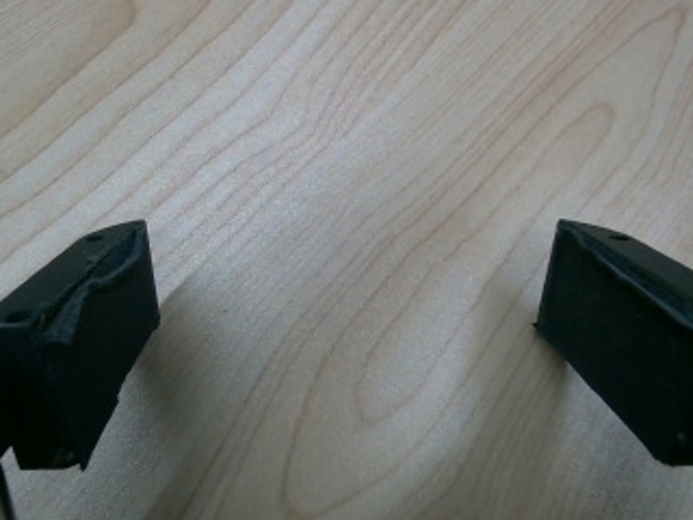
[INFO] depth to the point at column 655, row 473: 0.095 m
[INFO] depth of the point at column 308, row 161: 0.117 m
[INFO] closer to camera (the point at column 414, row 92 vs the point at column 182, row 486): The point at column 182, row 486
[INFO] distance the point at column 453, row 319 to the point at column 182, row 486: 0.065 m
